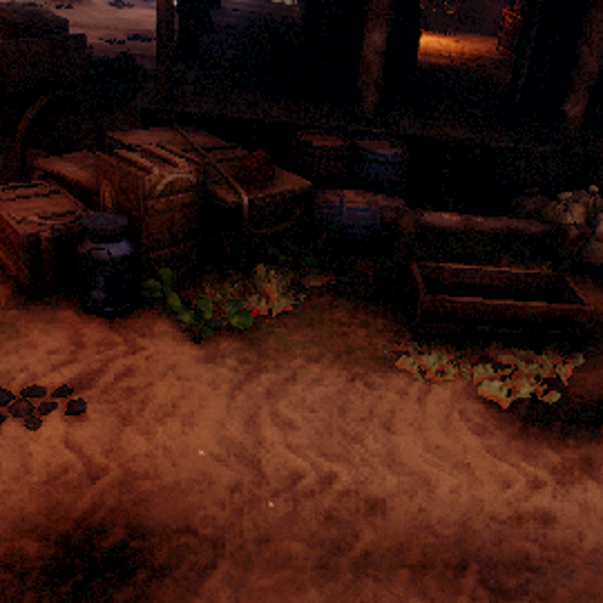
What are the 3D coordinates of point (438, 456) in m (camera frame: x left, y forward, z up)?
(-0.97, 4.81, -1.08)

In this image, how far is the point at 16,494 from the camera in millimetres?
4283

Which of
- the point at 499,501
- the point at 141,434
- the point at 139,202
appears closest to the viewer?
the point at 499,501

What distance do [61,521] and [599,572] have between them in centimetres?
310

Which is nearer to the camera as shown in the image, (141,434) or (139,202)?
(141,434)

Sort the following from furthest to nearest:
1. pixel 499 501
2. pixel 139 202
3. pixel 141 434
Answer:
pixel 139 202
pixel 141 434
pixel 499 501

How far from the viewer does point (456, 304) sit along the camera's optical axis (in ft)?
19.0

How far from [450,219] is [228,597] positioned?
151 inches

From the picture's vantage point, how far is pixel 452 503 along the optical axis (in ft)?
14.4

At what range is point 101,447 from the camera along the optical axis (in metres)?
4.69

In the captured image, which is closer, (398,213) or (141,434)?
(141,434)

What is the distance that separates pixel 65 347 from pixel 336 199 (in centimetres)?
299

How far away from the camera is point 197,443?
15.5 feet

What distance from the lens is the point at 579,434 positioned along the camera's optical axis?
511 cm

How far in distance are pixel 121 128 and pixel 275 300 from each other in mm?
5409

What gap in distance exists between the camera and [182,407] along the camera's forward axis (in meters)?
5.09

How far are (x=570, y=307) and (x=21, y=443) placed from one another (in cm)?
425

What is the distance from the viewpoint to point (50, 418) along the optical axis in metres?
4.86

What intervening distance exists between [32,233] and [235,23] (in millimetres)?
8711

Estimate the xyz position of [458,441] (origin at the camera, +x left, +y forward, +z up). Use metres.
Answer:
(-1.14, 4.94, -1.00)

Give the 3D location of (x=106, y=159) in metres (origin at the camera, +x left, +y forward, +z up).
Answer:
(1.56, 6.18, 1.15)

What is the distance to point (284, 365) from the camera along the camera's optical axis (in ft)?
18.4
